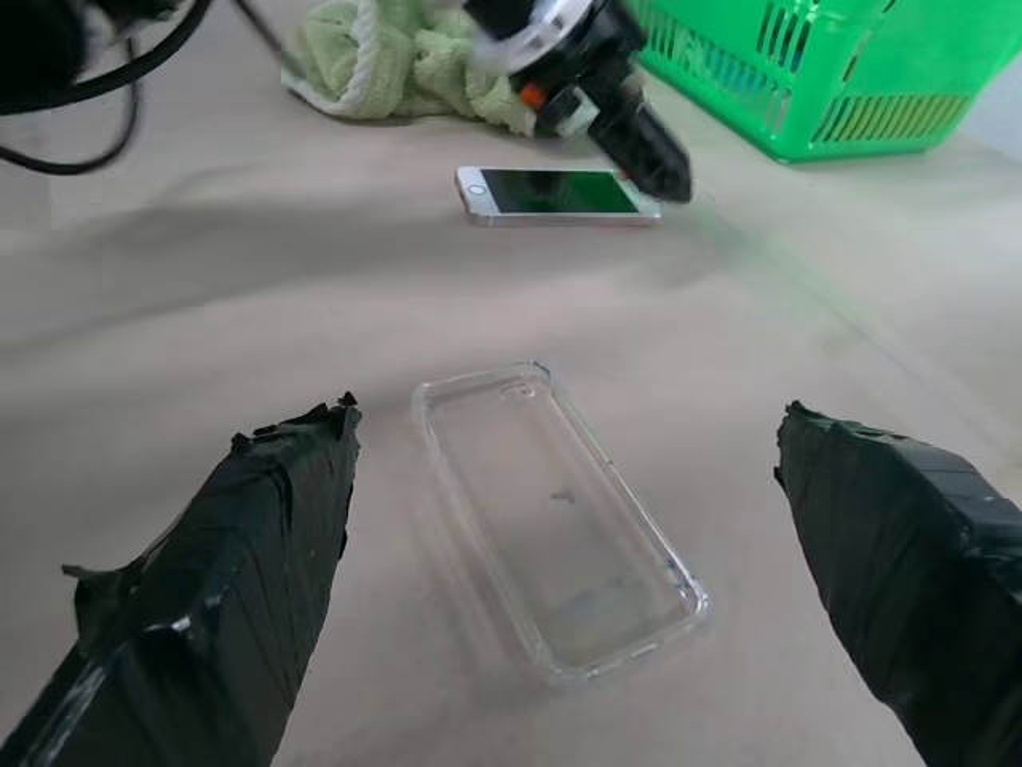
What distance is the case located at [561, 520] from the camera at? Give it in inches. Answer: 8.5
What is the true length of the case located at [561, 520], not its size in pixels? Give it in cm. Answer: 11.9
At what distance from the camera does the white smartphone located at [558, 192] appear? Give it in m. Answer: 0.362
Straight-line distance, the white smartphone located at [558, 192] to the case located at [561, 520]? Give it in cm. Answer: 21.5
